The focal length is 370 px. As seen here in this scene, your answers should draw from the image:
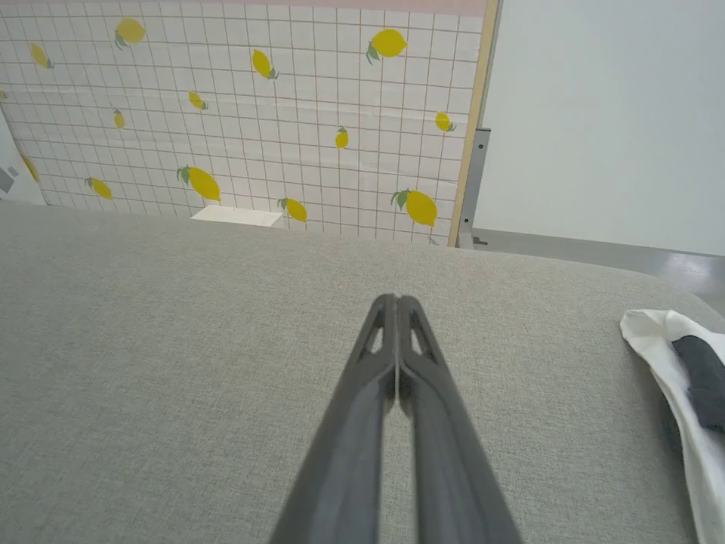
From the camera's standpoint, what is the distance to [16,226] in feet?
1.579

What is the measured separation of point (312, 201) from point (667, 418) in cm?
88.4

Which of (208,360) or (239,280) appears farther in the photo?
(239,280)

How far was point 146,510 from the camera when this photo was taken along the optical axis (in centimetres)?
20.1

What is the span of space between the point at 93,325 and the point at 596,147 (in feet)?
3.607

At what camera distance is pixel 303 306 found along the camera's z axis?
0.339 m

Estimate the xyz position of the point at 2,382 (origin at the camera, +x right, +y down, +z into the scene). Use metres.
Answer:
(-0.257, 0.079, 0.267)

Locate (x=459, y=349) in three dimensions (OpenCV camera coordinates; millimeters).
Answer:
(79, 63, 297)

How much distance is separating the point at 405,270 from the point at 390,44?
1.969 feet

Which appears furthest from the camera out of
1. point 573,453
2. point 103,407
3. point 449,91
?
point 449,91

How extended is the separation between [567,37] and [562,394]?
902 mm

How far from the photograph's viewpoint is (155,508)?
20.2cm

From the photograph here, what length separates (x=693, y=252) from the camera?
1.023m

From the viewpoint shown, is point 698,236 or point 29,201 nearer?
point 698,236

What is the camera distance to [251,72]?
855mm

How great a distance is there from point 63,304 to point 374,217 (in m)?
0.739

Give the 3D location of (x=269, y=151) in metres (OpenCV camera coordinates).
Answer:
(-0.234, -0.305, 0.951)

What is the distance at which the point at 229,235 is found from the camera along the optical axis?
0.456 m

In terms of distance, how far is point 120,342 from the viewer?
298 millimetres

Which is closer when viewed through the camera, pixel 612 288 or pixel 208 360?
pixel 208 360

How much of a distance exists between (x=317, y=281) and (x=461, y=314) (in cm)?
14.3

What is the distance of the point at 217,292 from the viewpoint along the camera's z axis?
35.3 centimetres

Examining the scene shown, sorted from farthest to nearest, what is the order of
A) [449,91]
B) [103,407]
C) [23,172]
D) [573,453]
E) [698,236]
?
[23,172] > [698,236] > [449,91] > [103,407] > [573,453]
